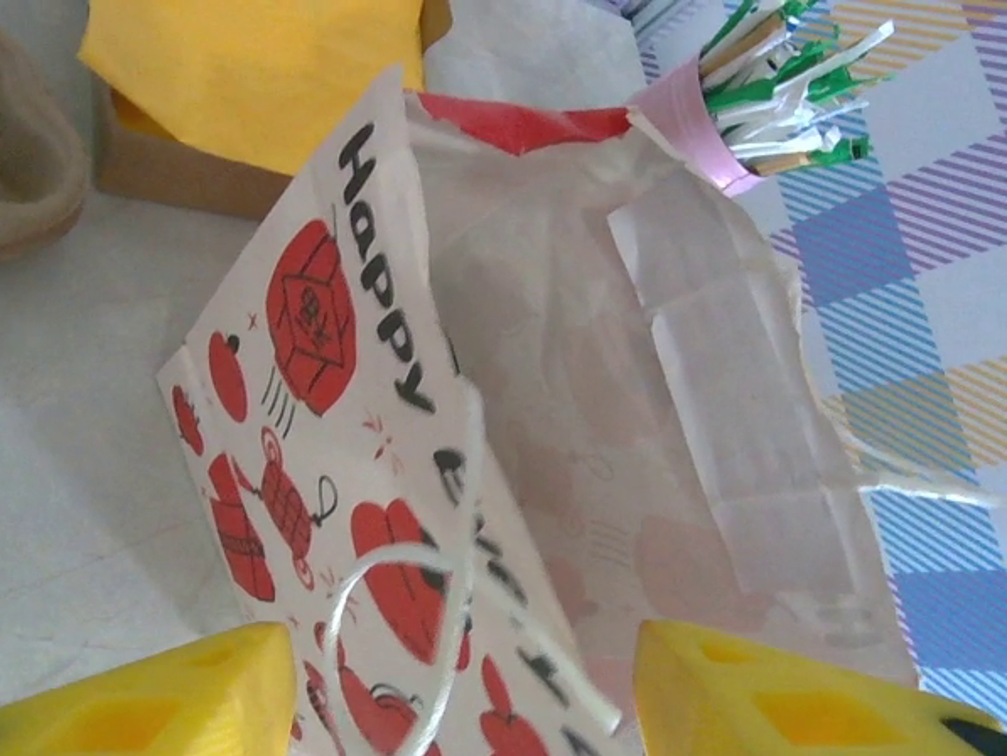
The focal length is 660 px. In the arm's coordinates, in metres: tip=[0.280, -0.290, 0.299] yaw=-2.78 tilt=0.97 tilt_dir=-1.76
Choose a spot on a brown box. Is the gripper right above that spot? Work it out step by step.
Brown box: at (142, 164)
Going straight down, the gripper lands at: (92, 640)
Offset right in the picture: about -0.019 m, ignoring height (the point only appears right of the landing spot because of the viewpoint)
Offset up in the picture: about 0.227 m
Picture right, in the arm's axes = (cos(yaw), sin(yaw)) = (cos(-2.78), sin(-2.78)) = (-0.935, -0.354)
Picture up, in the arm's axes = (-sin(yaw), cos(yaw)) = (0.354, -0.935)
Move = offset right * picture right + offset up * picture up = -0.019 * (-0.935, -0.354) + 0.227 * (0.354, -0.935) = (0.098, -0.206) m
New position = tip + move = (0.280, -0.290) + (0.098, -0.206) = (0.378, -0.496) m
Distance to move = sqrt(0.098^2 + (-0.206)^2) = 0.228 m
Lined up (within 0.02 m)? 0.228 >= 0.02, so no
